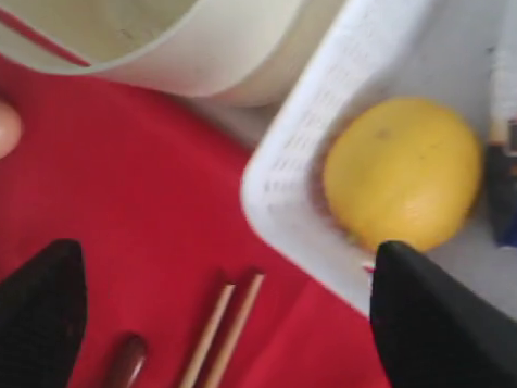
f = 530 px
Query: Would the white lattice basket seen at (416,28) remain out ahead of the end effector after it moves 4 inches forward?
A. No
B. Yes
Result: B
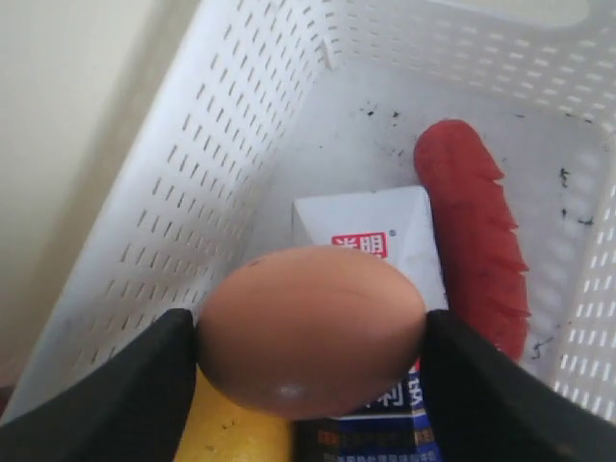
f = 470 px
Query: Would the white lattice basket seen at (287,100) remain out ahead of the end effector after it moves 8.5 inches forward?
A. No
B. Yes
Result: A
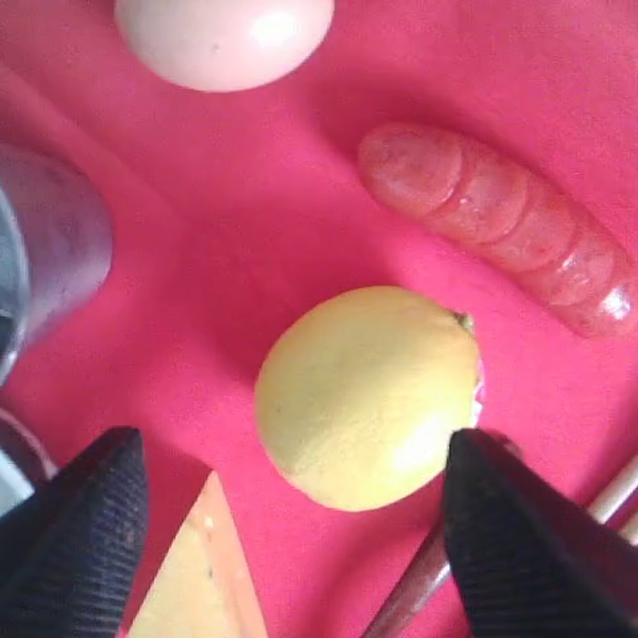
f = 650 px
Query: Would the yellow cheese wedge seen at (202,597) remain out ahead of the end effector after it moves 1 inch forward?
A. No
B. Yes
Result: B
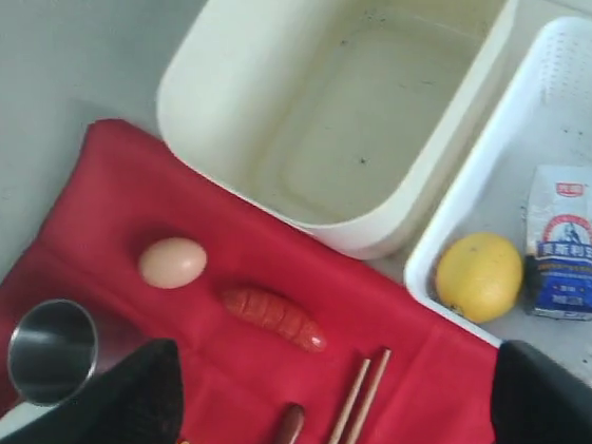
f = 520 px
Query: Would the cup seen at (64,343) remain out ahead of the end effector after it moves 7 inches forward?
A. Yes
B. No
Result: A
